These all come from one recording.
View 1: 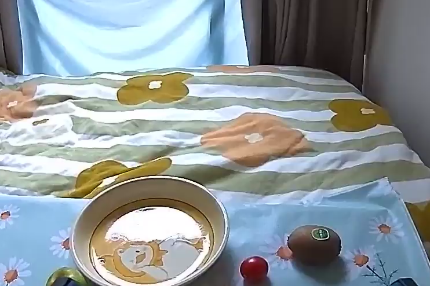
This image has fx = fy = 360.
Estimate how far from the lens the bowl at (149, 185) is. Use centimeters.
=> 50.5 centimeters from the camera.
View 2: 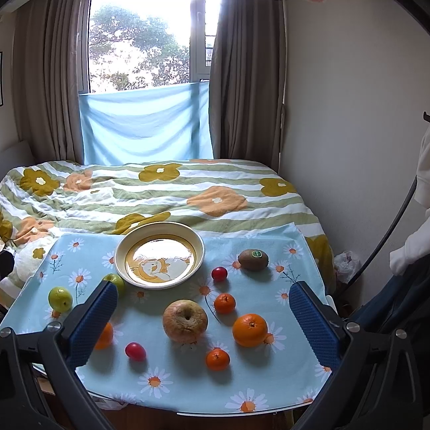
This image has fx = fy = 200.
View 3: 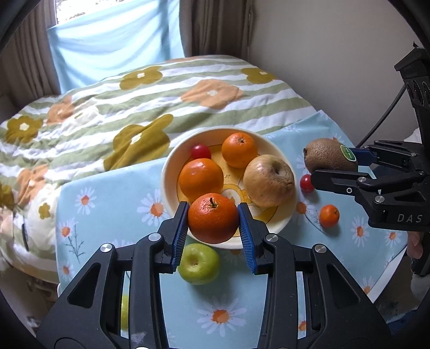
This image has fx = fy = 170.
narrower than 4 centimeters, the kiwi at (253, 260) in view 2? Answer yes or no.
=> No
